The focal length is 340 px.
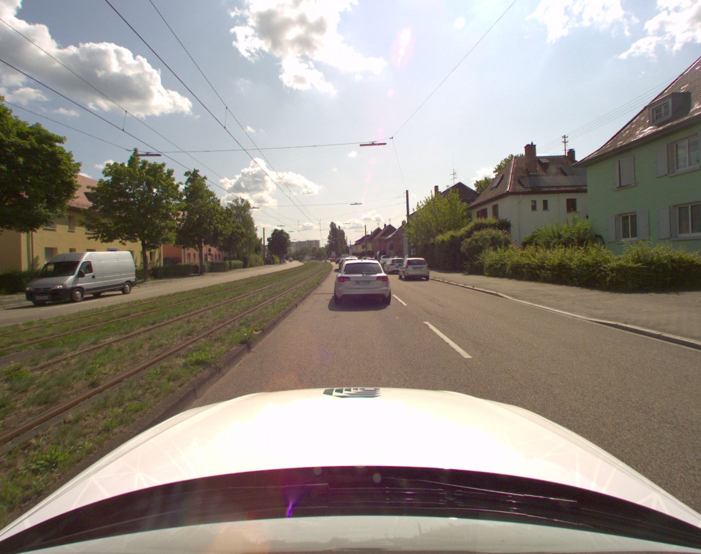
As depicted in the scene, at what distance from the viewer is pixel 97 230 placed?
2934 cm

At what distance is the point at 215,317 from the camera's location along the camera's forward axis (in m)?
8.25

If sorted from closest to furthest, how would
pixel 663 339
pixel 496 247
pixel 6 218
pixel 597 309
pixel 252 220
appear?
1. pixel 663 339
2. pixel 597 309
3. pixel 6 218
4. pixel 496 247
5. pixel 252 220

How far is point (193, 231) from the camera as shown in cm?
4234

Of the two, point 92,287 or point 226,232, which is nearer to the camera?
point 92,287

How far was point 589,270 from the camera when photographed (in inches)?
545

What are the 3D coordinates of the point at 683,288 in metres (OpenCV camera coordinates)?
(11.75, 0.37, 12.36)

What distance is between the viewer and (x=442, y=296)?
44.1 ft

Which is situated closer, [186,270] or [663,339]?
[663,339]

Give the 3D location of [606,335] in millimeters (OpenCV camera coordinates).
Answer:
(4851, 1073, 6676)

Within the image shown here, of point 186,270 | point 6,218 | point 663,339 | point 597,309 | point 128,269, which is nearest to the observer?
point 663,339

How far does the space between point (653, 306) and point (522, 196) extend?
23954 mm

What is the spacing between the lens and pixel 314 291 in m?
16.1

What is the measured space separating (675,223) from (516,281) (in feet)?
24.2

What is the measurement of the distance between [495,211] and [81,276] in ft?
111

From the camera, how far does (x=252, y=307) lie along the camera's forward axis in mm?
10122

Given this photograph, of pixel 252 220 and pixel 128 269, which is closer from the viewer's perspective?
pixel 128 269

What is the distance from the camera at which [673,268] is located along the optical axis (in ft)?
40.9

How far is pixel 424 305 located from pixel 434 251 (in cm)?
2614

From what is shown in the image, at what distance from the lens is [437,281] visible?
68.9 feet

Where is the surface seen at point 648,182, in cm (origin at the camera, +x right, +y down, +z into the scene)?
(1506, -471, 1735)

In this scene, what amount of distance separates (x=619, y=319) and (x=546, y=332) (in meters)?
2.43

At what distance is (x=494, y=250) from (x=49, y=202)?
2825cm
